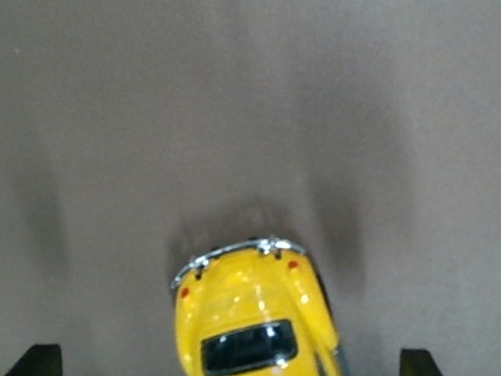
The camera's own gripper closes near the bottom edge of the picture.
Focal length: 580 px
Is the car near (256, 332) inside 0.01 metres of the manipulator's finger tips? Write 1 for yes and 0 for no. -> 0
